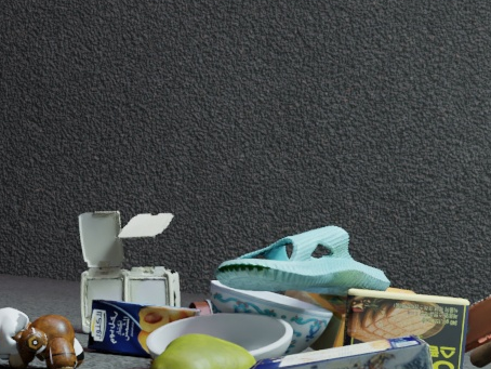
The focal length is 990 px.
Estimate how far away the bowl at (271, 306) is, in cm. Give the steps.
Edge pixels: (208, 298), (321, 334)
Actual size across the line of sight ≈ 13.7 cm
Apparent size = √((321 - 208)² + (334 - 298)²) = 119 px
Depth = focal length × actual size / apparent size = 990 × 13.7 / 119 = 114.0 cm
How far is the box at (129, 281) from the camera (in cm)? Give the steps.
Edge pixels: (88, 212), (88, 333)
Actual size across the line of sight ≈ 17.2 cm
Apparent size = 333 - 212 = 121 px
Depth = focal length × actual size / apparent size = 990 × 17.2 / 121 = 140.7 cm
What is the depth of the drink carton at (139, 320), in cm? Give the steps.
Edge pixels: (92, 303), (199, 313)
Actual size across the line of sight ≈ 12.9 cm
Apparent size = √((199 - 92)² + (313 - 303)²) = 107 px
Depth = focal length × actual size / apparent size = 990 × 12.9 / 107 = 119.4 cm
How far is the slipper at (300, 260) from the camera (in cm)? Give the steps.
Edge pixels: (215, 274), (385, 274)
Actual size across the line of sight ≈ 19.0 cm
Apparent size = 385 - 215 = 170 px
Depth = focal length × actual size / apparent size = 990 × 19.0 / 170 = 110.6 cm
